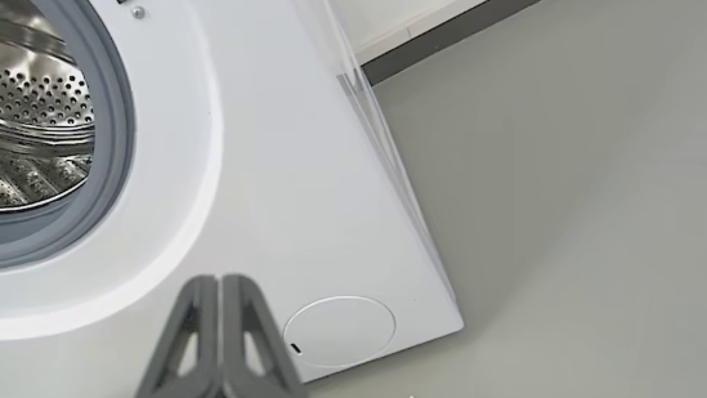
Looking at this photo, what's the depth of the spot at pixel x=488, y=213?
Around 82.9 cm.

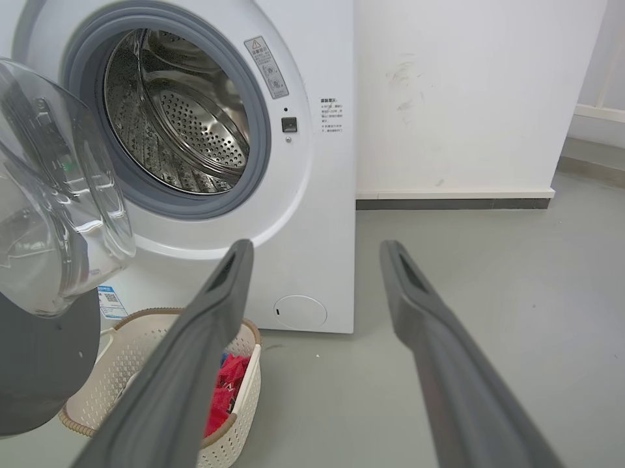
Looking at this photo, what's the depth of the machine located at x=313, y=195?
Around 51.7 cm.

